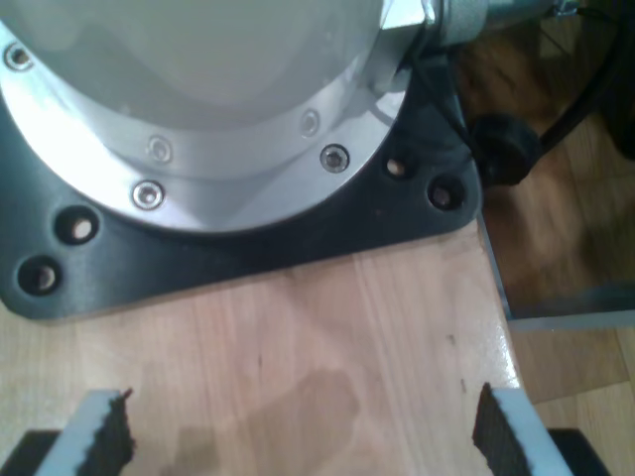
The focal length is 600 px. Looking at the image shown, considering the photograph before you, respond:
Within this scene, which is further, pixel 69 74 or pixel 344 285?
pixel 344 285

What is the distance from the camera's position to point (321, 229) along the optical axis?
0.17 m

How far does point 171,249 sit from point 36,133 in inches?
1.87

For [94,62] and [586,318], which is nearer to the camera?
[94,62]

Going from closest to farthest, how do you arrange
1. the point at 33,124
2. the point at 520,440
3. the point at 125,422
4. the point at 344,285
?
1. the point at 520,440
2. the point at 125,422
3. the point at 33,124
4. the point at 344,285

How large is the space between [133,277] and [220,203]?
0.142ft

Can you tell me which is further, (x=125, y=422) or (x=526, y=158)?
(x=526, y=158)

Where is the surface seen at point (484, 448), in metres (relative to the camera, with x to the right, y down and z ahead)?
(0.034, 0.042, 0.123)

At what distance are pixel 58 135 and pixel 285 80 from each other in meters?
0.10

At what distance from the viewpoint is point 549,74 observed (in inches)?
40.70

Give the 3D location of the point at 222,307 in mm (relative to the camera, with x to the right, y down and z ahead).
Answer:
(-30, 20, 186)

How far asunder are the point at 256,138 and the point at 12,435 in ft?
0.41

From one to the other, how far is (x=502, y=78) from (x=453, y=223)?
2.997 ft

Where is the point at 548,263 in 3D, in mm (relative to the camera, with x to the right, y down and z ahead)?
(350, 32, 929)

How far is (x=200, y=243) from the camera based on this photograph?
17.0 centimetres

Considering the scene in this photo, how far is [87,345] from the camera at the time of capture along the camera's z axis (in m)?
0.18

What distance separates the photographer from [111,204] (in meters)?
0.16

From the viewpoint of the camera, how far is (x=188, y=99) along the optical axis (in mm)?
92

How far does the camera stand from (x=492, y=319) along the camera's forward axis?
195mm

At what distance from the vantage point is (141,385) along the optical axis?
181mm

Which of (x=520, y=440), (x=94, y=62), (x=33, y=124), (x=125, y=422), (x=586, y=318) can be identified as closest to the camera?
(x=94, y=62)

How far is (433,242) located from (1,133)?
13.6 cm

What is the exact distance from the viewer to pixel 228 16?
7.1 centimetres
